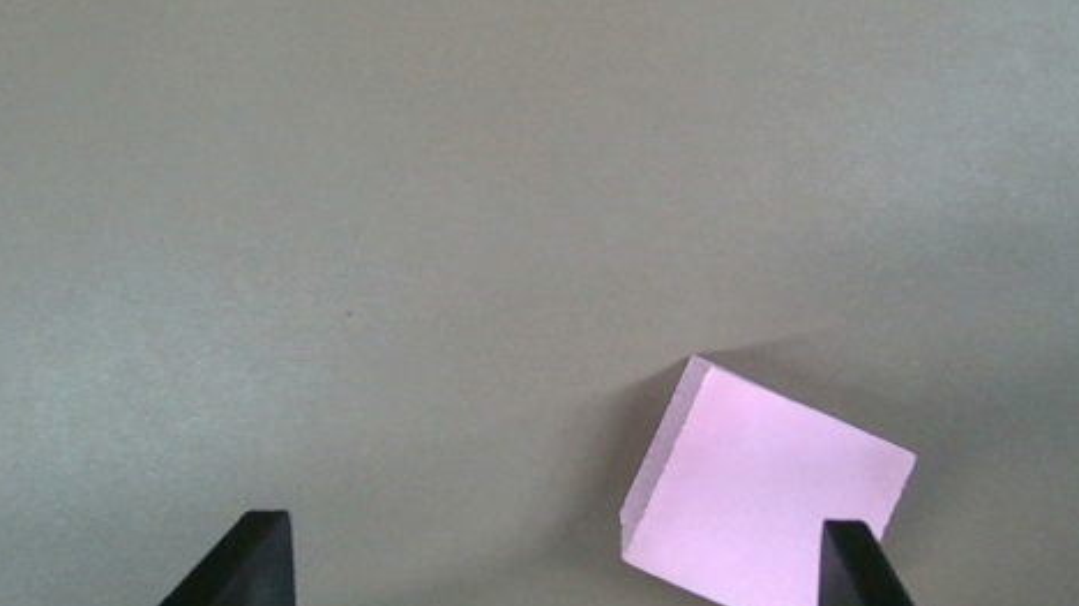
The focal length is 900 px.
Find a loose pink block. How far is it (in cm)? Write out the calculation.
Position in the image: (757, 501)
Edges: (717, 602), (803, 406)
Apparent size = sqrt((803 - 717)^2 + (602 - 406)^2) = 214 px
True size: about 5.9 cm
Distance from the camera = focal length * true size / apparent size = 900 * 5.9 / 214 = 24.8 cm
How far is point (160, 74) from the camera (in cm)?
31.5
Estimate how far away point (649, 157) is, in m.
0.31
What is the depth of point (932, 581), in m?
0.30
